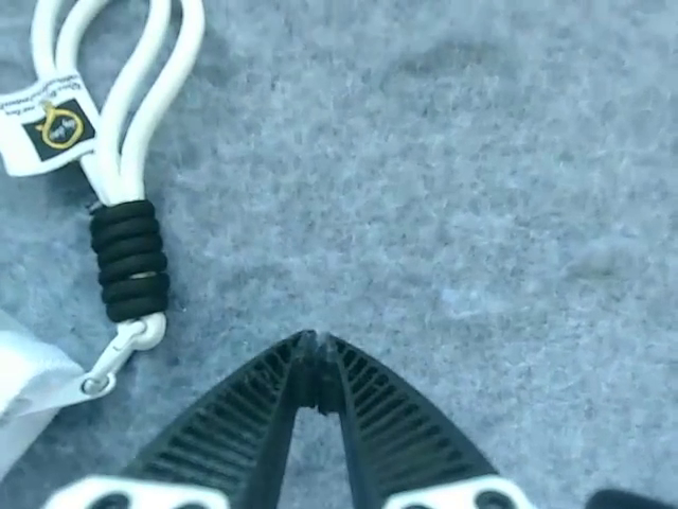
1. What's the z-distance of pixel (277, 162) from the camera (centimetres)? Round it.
approx. 14 centimetres
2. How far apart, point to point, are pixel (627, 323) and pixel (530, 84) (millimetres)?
approx. 75 millimetres
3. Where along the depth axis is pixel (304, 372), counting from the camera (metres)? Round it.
approx. 0.12 metres
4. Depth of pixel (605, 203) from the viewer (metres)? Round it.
approx. 0.14 metres
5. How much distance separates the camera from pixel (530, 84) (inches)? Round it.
approx. 6 inches
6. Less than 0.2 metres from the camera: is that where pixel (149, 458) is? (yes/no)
yes
